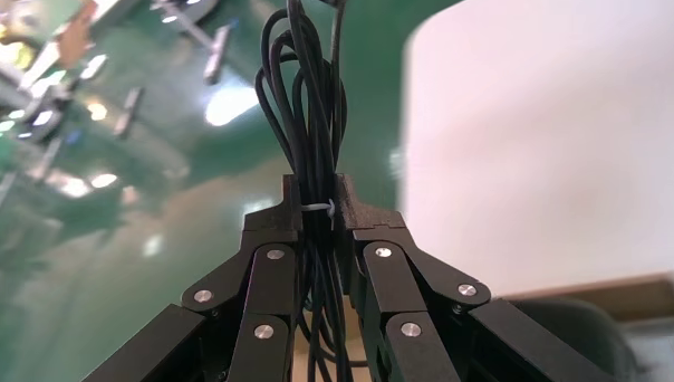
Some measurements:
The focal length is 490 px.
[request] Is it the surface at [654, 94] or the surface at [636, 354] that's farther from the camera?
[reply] surface at [654, 94]
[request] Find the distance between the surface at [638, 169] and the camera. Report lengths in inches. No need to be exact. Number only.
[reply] 17
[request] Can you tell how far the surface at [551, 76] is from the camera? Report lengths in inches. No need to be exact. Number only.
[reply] 21
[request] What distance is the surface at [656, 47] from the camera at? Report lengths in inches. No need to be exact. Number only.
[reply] 19
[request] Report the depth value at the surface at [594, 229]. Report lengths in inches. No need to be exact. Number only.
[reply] 17
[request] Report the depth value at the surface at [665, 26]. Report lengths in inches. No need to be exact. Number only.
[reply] 19
